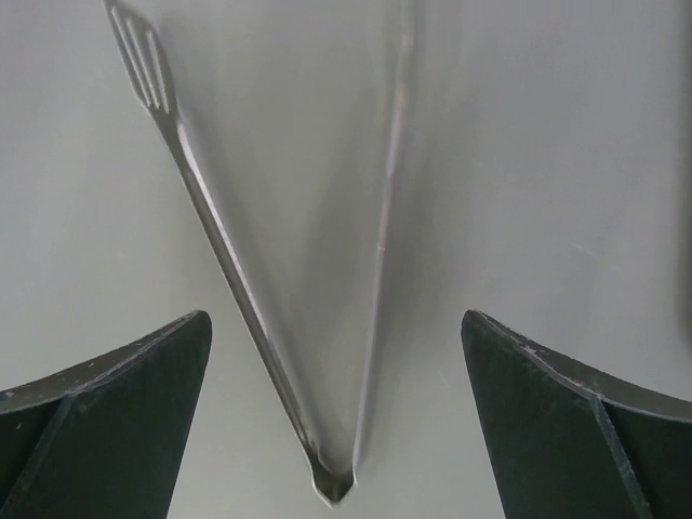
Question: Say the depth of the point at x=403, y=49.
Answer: Approximately 206 mm.

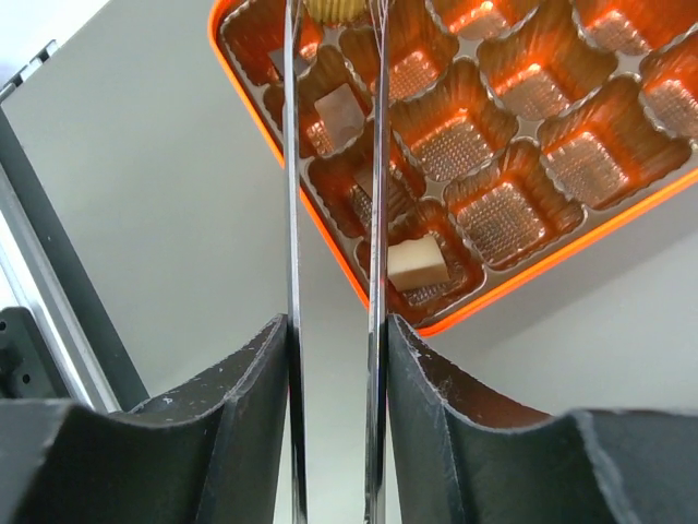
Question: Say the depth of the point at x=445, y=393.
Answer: Approximately 82 mm.

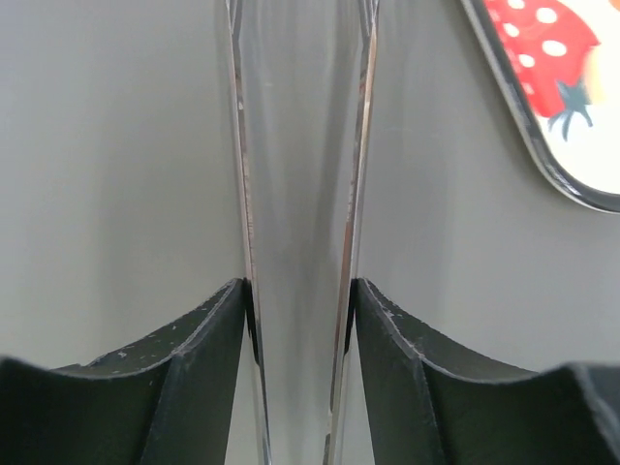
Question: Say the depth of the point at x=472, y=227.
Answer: Approximately 181 mm.

